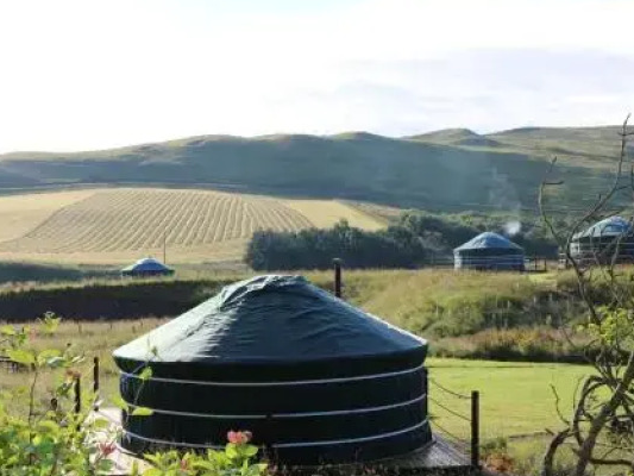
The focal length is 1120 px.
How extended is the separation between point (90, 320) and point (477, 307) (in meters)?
16.3

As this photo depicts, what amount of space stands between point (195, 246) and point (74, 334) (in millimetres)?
38513

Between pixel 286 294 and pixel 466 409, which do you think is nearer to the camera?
pixel 286 294

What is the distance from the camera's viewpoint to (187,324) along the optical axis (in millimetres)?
13704

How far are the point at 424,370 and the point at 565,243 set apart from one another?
25.2 feet

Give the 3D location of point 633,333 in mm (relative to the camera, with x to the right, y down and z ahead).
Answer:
(1831, 554, 6460)

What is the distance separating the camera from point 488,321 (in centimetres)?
3331

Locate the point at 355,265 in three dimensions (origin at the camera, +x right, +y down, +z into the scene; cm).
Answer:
(222, 163, 6519)

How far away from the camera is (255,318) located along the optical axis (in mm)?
13227

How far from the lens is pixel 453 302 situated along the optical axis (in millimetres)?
35216

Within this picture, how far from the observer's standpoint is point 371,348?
42.4 feet

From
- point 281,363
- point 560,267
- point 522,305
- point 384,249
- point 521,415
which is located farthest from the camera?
point 384,249

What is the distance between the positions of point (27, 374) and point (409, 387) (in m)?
11.5

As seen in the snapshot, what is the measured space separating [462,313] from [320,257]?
2989 centimetres

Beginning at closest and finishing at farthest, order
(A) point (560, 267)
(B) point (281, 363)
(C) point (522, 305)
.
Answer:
(B) point (281, 363), (C) point (522, 305), (A) point (560, 267)

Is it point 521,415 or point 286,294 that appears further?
point 521,415

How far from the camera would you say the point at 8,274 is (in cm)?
6348

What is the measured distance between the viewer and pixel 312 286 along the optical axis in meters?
14.1

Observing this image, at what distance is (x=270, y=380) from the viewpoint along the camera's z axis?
12.5 metres

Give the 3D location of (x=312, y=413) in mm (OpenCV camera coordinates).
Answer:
(-54, 1978, 12586)

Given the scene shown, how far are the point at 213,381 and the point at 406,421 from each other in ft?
7.98

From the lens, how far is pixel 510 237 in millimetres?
76555

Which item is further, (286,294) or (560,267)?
(560,267)
